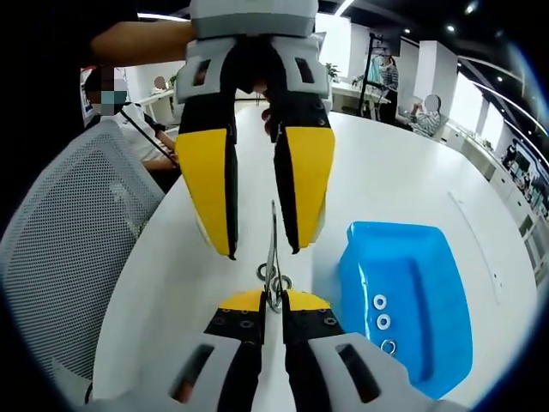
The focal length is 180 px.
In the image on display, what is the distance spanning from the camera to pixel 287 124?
0.068 metres

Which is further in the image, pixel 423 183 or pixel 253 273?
pixel 423 183

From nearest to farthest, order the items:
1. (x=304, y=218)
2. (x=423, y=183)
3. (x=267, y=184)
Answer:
1. (x=304, y=218)
2. (x=267, y=184)
3. (x=423, y=183)

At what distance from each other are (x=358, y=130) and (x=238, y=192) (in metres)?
0.444

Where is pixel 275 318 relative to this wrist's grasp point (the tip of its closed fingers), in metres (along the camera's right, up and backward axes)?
(-0.004, -0.030, -0.010)

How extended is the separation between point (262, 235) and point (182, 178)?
0.181 meters

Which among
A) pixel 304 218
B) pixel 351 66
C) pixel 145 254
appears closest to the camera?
pixel 304 218

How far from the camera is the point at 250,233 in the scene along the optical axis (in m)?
0.200

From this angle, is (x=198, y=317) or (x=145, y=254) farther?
(x=145, y=254)

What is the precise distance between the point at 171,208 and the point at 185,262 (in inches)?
3.77

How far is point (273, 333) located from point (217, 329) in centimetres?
8.4

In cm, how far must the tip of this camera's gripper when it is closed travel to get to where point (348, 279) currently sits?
5.8

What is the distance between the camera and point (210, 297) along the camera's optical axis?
145 millimetres

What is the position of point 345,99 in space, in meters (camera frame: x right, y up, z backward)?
(1.026, 1.613, -2.170)

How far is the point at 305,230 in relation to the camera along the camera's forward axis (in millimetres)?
65

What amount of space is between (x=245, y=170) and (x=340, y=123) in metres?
0.404

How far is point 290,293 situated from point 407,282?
144 mm

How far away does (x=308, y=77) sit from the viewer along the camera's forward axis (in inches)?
2.89

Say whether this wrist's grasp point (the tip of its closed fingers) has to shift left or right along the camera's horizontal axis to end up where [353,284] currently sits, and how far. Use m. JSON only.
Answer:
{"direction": "right", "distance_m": 0.057}

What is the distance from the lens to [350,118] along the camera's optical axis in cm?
57.8

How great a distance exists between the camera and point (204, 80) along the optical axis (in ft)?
0.217

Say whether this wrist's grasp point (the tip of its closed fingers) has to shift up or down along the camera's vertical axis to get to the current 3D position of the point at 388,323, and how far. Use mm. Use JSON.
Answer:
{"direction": "down", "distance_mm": 43}

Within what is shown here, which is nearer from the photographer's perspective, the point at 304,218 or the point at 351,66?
the point at 304,218

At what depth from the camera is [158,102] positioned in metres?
2.439

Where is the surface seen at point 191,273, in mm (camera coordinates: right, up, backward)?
(-84, -64, -161)

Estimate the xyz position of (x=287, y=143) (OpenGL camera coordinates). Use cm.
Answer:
(0.5, 2.5, -6.7)

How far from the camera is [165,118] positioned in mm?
2750
